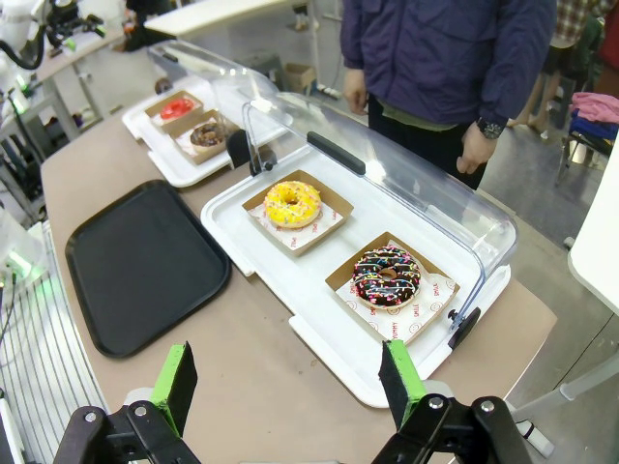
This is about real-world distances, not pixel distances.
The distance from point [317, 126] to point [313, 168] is 214 mm.
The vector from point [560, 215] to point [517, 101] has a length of 1388 mm.
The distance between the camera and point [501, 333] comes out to 427 mm.
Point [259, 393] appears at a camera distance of 425 mm.
